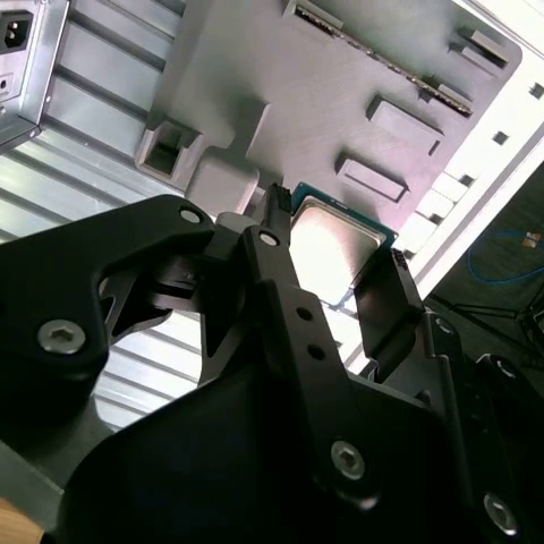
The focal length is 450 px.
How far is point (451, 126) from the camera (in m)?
0.331
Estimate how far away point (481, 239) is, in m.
1.341
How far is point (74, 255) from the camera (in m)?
0.080
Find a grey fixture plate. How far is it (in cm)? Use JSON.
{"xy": [239, 51], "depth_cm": 30.6}
